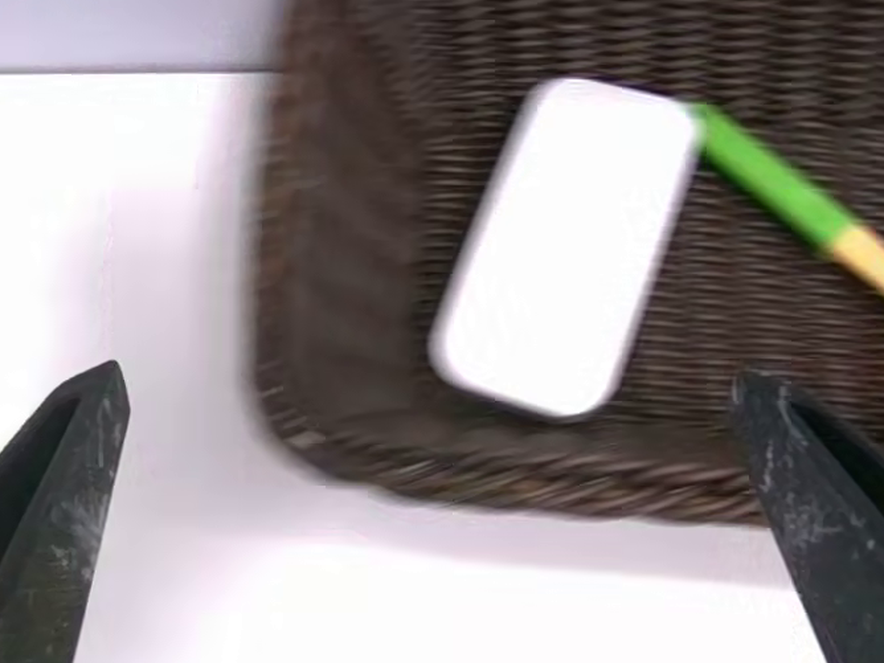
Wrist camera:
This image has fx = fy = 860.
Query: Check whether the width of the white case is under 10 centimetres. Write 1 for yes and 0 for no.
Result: 1
